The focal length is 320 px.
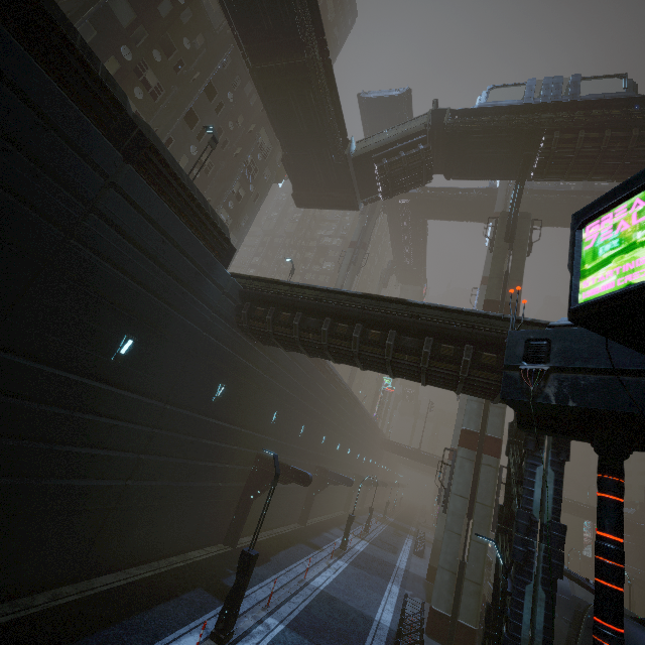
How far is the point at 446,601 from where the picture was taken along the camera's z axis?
16047 millimetres

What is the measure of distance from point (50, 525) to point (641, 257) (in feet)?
46.4

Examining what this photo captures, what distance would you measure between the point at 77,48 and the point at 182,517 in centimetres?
1714

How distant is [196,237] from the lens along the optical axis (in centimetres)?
1225

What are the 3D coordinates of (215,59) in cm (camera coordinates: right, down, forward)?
(-777, -1900, 2334)

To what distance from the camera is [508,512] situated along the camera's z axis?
10.9m

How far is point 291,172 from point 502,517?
26.8m

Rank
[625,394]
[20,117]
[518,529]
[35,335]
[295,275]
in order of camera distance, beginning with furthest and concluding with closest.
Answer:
[295,275]
[518,529]
[35,335]
[20,117]
[625,394]

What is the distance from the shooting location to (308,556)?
20.8m

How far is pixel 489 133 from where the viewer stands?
22.1 metres

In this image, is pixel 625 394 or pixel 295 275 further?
pixel 295 275

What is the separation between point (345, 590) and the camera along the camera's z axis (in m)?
17.7

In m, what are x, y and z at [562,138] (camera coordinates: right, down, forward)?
(15.14, -11.58, 20.31)

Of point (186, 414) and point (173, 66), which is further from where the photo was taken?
point (173, 66)

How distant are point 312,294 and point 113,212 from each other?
754 centimetres

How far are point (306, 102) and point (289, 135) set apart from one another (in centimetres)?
319

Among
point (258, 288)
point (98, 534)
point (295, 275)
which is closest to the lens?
point (98, 534)

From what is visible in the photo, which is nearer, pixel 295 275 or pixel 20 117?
pixel 20 117

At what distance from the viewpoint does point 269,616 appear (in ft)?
41.3

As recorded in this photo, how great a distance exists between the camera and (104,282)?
371 inches

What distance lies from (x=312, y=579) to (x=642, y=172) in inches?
846

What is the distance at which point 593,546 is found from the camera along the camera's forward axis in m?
58.4

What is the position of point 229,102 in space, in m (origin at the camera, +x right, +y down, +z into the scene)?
(-7.30, -17.25, 25.27)
